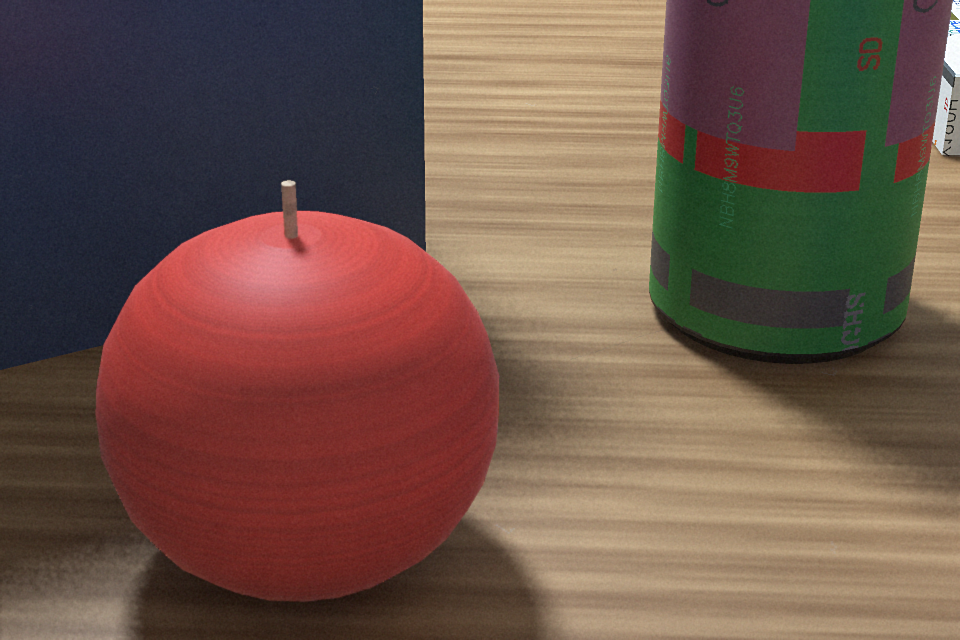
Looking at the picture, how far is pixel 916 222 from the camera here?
38.3 centimetres

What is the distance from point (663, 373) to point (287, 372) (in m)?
0.141

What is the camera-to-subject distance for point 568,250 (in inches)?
17.51

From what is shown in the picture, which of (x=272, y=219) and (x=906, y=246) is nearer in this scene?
(x=272, y=219)

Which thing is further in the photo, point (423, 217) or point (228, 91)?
point (423, 217)

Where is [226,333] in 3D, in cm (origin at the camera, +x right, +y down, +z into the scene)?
(-4.3, 0.2, 26.8)

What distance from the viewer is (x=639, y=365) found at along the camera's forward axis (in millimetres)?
387

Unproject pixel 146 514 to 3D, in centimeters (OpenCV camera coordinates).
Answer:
(-5.9, 3.4, 28.0)

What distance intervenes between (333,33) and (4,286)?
100 mm

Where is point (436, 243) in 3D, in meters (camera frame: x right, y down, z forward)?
(-0.012, -0.022, 0.448)

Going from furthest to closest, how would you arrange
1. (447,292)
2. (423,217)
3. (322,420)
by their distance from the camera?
(423,217)
(447,292)
(322,420)

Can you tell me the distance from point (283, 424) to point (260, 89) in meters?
0.145

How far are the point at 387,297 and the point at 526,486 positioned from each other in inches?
3.11

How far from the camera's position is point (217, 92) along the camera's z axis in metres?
0.382

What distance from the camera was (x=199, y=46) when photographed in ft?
1.230

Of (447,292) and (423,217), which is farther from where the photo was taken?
(423,217)

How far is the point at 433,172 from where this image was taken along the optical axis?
0.495m

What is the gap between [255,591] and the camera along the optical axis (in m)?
0.284

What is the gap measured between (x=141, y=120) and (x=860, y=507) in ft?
0.613

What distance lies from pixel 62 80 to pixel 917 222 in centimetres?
20.5

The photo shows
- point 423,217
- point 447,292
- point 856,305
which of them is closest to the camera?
point 447,292

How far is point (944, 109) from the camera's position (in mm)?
505

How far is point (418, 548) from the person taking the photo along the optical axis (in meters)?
0.287
